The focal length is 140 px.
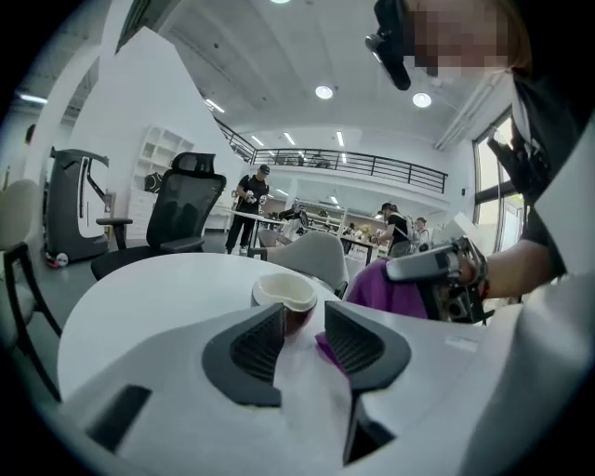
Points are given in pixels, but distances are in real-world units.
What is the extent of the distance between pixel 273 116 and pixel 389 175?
4.758 metres

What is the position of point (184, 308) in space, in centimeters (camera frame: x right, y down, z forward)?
(-19.2, 11.9, 17.5)

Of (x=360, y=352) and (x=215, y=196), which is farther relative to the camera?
(x=215, y=196)

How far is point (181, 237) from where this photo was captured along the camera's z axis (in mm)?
733

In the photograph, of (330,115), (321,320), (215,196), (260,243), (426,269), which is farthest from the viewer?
(330,115)

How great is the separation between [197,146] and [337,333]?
148.80 inches

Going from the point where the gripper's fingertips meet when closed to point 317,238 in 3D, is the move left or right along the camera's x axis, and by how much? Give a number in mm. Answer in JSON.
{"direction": "right", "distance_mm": 89}

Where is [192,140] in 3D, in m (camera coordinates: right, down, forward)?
(-2.284, -2.002, 2.175)

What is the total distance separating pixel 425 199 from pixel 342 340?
5.551 metres

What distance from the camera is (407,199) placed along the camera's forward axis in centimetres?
385.6

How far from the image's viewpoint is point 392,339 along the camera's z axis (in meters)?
0.051

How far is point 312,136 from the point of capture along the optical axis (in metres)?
4.637

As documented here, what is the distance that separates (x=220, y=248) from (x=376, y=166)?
5.163 metres

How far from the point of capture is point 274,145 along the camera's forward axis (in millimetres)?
5322

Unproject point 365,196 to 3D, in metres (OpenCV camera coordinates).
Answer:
(2.261, -1.384, 4.601)

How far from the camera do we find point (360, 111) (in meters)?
3.521

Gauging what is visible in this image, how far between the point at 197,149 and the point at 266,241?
3.032 m

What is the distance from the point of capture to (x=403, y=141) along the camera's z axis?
142.85 inches

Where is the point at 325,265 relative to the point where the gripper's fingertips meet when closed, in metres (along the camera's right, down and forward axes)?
(0.130, 0.115, 0.671)

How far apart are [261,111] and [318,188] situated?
382.4cm

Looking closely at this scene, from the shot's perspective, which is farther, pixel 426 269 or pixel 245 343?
pixel 426 269

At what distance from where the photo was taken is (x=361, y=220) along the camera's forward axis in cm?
508.5

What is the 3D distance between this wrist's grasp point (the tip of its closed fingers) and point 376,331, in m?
0.059

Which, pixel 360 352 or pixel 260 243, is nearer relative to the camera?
pixel 360 352

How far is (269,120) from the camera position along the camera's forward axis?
452.7 centimetres

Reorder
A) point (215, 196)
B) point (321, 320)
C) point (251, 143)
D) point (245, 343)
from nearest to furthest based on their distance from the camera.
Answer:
point (245, 343) < point (321, 320) < point (215, 196) < point (251, 143)

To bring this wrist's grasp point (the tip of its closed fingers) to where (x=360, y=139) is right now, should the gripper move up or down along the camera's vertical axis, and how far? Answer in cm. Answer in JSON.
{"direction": "up", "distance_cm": 344.6}
